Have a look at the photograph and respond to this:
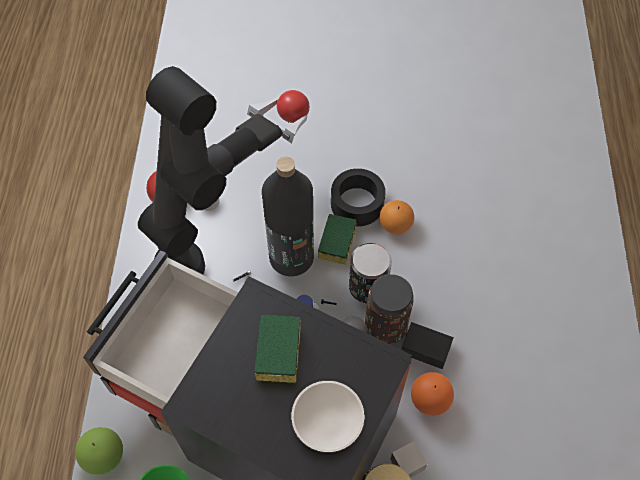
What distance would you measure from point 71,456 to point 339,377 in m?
1.128

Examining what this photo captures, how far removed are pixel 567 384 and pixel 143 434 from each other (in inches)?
29.73

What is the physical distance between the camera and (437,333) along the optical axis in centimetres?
141.3

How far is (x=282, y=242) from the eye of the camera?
139.4cm

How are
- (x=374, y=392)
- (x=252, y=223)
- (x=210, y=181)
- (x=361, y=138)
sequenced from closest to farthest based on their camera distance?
(x=374, y=392) → (x=210, y=181) → (x=252, y=223) → (x=361, y=138)

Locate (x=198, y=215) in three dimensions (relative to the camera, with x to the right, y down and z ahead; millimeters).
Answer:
(-245, -49, 1575)

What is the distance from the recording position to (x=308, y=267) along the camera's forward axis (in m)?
1.507

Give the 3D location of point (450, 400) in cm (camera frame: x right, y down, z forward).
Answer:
(22.2, 27.4, 133.0)

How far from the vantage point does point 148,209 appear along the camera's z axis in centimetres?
136.1

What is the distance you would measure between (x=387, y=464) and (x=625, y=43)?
79.33 inches

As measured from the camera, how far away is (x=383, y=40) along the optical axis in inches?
71.38

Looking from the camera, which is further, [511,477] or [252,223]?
[252,223]

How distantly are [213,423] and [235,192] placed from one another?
623mm

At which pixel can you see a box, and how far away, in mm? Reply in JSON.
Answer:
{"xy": [427, 345], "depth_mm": 1401}

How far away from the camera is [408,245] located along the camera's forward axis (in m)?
1.541

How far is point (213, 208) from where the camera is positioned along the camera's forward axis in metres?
1.579

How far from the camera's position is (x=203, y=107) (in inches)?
45.66

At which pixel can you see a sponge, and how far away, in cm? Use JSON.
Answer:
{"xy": [278, 348], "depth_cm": 111.0}
